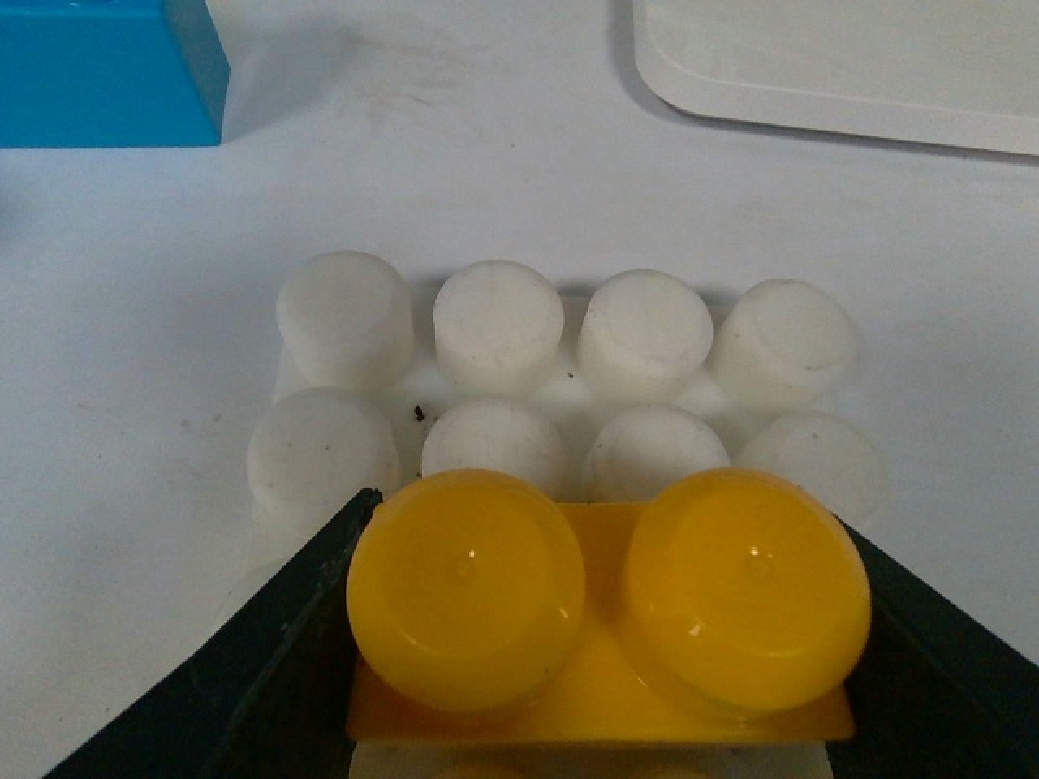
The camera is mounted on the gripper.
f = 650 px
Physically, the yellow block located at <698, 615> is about 2.1 inches in length.
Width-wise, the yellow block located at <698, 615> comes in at 1.0 inches.
